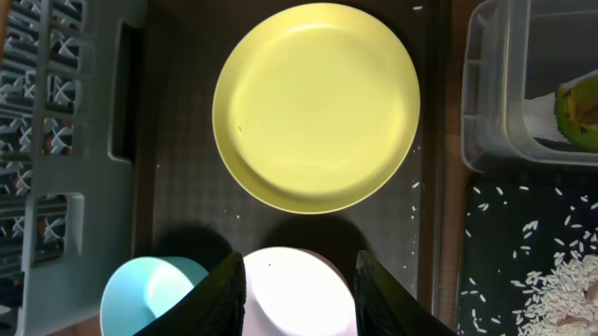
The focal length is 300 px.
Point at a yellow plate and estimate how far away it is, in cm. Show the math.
Position in the image: (316, 116)
Edge pixels: (213, 108), (419, 108)
Size in pixels = 419 - 213 = 206 px
True size ~ 18.6 cm
Distance = focal length * true size / size in pixels = 300 * 18.6 / 206 = 27.1 cm
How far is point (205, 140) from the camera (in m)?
0.314
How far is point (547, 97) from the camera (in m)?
0.206
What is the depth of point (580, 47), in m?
0.225
